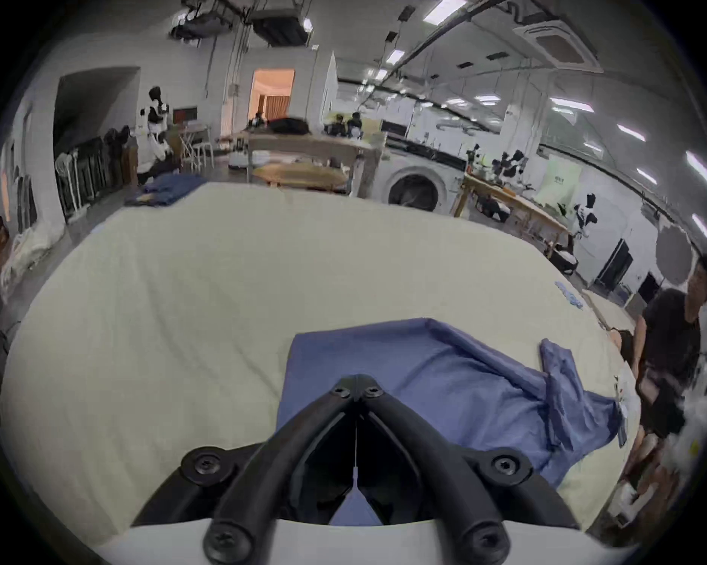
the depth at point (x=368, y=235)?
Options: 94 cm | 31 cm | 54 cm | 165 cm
54 cm
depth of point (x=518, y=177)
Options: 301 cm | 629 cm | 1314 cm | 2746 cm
301 cm
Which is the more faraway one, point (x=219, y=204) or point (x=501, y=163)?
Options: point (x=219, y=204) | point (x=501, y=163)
point (x=501, y=163)
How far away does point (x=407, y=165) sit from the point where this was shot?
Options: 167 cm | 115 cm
115 cm
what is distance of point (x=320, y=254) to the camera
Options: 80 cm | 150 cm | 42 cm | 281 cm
42 cm
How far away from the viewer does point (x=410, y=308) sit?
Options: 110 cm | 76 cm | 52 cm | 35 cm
35 cm
